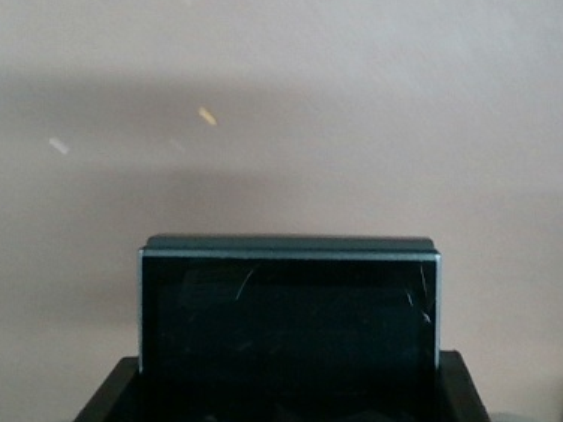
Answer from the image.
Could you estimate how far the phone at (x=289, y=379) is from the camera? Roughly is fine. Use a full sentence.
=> The phone at (x=289, y=379) sits 0.14 m from the camera.
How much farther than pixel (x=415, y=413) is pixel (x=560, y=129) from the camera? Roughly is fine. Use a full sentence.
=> The distance from the camera to pixel (x=560, y=129) exceeds that to pixel (x=415, y=413) by 0.17 m.
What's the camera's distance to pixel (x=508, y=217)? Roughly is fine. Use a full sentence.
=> The picture puts pixel (x=508, y=217) at a depth of 0.32 m.
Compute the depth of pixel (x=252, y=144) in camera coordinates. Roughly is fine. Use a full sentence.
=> The scene depth at pixel (x=252, y=144) is 0.32 m.
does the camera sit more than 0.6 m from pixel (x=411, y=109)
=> nope
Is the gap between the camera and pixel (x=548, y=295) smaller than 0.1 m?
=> nope
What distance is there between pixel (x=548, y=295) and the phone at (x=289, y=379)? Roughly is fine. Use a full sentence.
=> The estimated distance from the phone at (x=289, y=379) to pixel (x=548, y=295) is 0.25 m.
